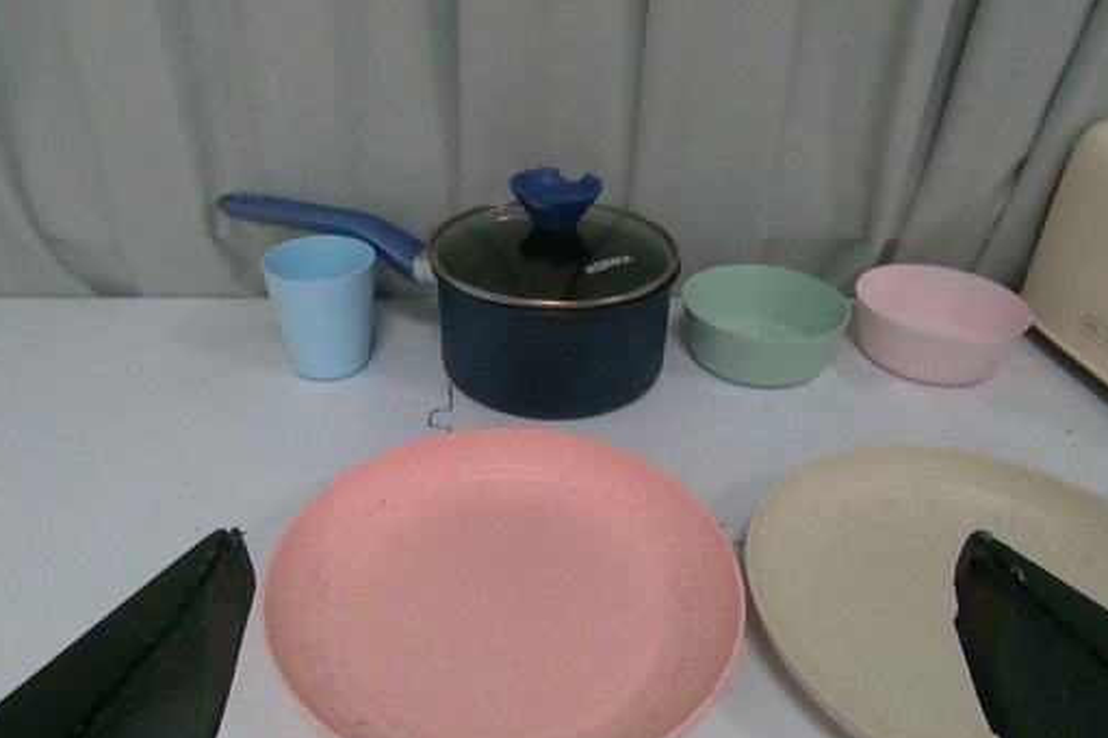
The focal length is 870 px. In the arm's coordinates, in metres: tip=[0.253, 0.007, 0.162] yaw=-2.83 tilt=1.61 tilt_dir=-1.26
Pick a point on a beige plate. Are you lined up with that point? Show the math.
Beige plate: pixel (920, 582)
Going straight down, the gripper lands: below the image
Gap right in the image ≈ 0.209 m
Gap up in the image ≈ 0.253 m
Image right, in the arm's axes = (cos(yaw), sin(yaw)) = (cos(-2.83), sin(-2.83)) = (-0.952, -0.307)
Image up, in the arm's axes = (-sin(yaw), cos(yaw)) = (0.307, -0.952)
Move = gap right * image right + gap up * image up = 0.209 * (-0.952, -0.307) + 0.253 * (0.307, -0.952) = (-0.121, -0.305) m
New position = tip + move = (0.253, 0.007) + (-0.121, -0.305) = (0.132, -0.298) m
Length of the move = sqrt((-0.121)^2 + (-0.305)^2) = 0.328 m
Lined up (within 0.02 m)? 0.328 >= 0.02, so no
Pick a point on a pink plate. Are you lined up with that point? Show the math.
Pink plate: pixel (504, 606)
Going straight down, the gripper lands: below the image
Gap right in the image ≈ -0.003 m
Gap up in the image ≈ 0.247 m
Image right, in the arm's axes = (cos(yaw), sin(yaw)) = (cos(-2.83), sin(-2.83)) = (-0.952, -0.307)
Image up, in the arm's axes = (-sin(yaw), cos(yaw)) = (0.307, -0.952)
Move = gap right * image right + gap up * image up = -0.003 * (-0.952, -0.307) + 0.247 * (0.307, -0.952) = (0.079, -0.234) m
New position = tip + move = (0.253, 0.007) + (0.079, -0.234) = (0.332, -0.227) m
Length of the move = sqrt(0.079^2 + (-0.234)^2) = 0.247 m
Lined up (within 0.02 m)? 0.247 >= 0.02, so no
